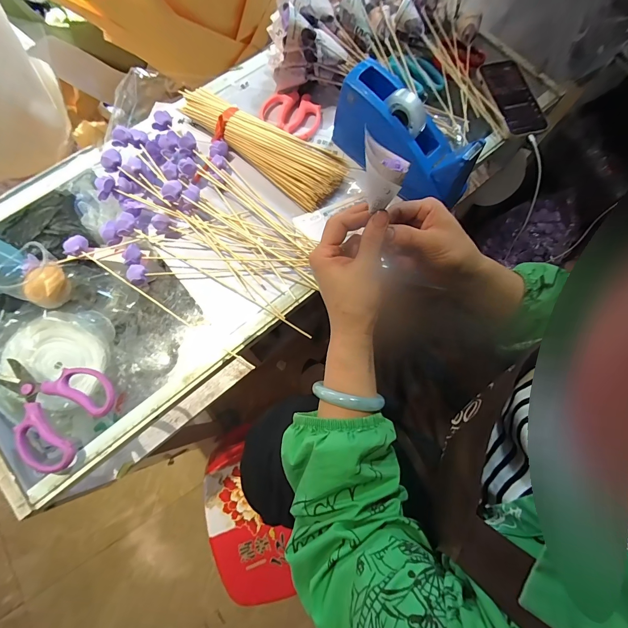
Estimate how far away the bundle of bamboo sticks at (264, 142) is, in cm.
49.3
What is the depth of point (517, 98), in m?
0.546
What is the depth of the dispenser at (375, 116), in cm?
46.9
